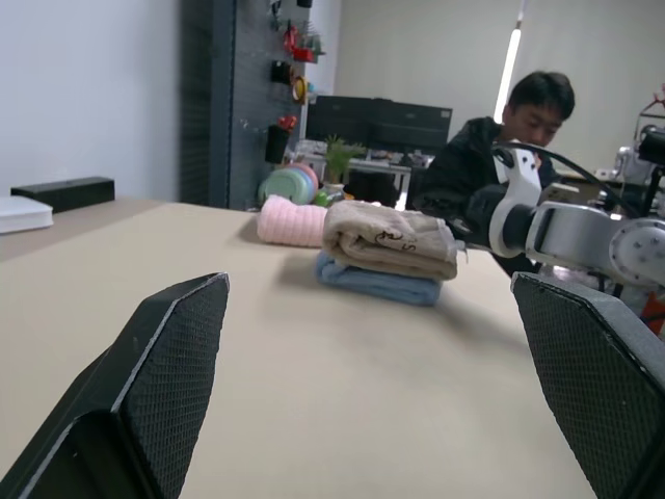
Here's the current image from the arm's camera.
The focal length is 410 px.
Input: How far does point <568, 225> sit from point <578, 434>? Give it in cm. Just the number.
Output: 33.8
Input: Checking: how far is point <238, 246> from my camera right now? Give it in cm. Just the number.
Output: 57.1
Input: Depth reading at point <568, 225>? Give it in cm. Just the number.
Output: 36.3
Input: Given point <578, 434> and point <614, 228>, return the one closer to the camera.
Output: point <578, 434>
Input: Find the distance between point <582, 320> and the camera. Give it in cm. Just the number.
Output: 7.4
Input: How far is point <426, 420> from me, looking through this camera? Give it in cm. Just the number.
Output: 26.0
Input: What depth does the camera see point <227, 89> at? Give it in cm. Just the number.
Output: 109.1
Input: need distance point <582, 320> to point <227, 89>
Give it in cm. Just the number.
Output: 115.9
